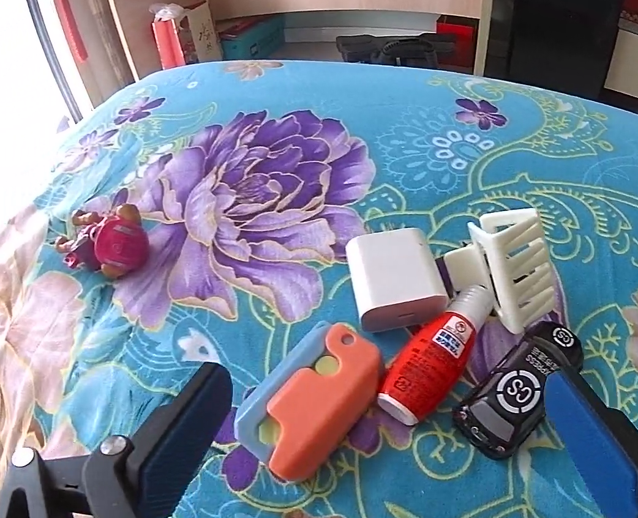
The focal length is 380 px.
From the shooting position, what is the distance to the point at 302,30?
148.9 centimetres

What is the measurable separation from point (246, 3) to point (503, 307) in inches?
64.37

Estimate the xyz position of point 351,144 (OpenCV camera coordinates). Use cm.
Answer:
(2.3, -8.7, 27.6)

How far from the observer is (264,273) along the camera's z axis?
0.700 ft

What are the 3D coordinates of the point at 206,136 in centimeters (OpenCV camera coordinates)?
(-10.5, -10.8, 31.6)

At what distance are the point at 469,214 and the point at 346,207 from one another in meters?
0.078

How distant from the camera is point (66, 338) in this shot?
204mm

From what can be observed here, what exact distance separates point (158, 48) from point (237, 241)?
1.335 metres

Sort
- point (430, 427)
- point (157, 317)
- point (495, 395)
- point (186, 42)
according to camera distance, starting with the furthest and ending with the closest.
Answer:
point (186, 42) → point (157, 317) → point (430, 427) → point (495, 395)

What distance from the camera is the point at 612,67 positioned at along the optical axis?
2.664 ft

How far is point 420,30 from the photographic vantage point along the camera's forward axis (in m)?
1.270

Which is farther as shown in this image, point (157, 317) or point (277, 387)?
point (157, 317)

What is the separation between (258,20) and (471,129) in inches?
59.04

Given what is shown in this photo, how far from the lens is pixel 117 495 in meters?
0.055

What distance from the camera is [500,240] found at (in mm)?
142

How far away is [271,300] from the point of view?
0.663 ft

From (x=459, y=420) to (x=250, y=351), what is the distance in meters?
0.105

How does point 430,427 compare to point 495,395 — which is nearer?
point 495,395

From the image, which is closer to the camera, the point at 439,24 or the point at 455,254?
the point at 455,254

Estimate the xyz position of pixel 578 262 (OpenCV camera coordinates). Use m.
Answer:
(0.151, 0.003, 0.183)

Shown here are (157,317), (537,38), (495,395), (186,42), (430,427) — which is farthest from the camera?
(186,42)

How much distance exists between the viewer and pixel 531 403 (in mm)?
121

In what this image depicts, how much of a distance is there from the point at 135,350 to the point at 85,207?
15.3 centimetres
